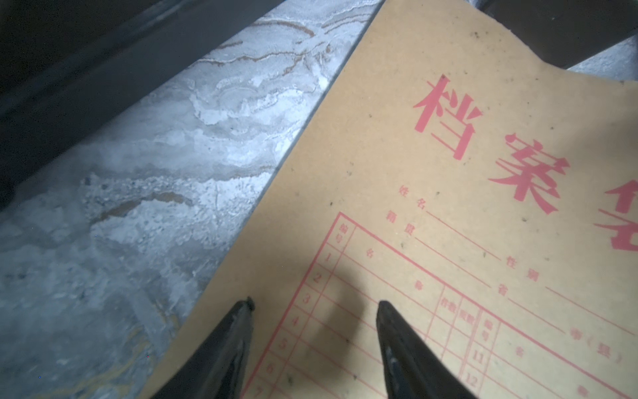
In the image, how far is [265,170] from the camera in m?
0.10

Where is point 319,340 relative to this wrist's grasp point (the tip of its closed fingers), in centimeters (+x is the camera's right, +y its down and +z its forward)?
(0.2, 1.0, 0.0)

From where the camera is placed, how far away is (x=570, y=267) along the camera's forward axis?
12.7 cm

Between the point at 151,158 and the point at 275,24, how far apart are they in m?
0.09

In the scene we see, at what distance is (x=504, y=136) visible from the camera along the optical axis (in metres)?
0.13

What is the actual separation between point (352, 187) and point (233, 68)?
0.255 feet

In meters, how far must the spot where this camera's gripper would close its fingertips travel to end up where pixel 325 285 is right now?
0.01

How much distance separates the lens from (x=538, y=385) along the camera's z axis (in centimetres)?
11.3

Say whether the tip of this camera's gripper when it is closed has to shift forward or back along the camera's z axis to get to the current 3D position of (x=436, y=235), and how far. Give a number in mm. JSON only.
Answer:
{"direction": "forward", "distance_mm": 18}

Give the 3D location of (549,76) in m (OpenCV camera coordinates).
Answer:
(0.152, -0.067, 0.143)

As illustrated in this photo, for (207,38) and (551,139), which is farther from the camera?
(551,139)

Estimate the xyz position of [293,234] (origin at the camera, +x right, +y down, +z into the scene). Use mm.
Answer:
(-9, 19, 100)

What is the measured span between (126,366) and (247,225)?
0.206ft

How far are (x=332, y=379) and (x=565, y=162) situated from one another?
17.7 cm

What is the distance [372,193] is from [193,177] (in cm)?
8.3

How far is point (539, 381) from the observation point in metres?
0.11

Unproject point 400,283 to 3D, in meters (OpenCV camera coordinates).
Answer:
(0.041, 0.042, 0.106)

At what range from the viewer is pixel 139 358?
0.272 feet

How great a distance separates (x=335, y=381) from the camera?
0.310 ft

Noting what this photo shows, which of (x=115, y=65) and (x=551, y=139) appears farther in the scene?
(x=551, y=139)

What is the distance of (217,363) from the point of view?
67 millimetres

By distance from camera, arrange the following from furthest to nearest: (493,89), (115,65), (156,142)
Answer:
(493,89), (156,142), (115,65)

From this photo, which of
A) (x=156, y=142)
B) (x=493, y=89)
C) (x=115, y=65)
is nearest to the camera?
(x=115, y=65)

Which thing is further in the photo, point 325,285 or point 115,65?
point 325,285

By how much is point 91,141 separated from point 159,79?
0.115 ft

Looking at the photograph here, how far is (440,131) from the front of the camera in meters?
0.12

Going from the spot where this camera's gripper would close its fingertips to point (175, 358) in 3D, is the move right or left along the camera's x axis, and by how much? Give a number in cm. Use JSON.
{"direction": "left", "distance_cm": 5.3}
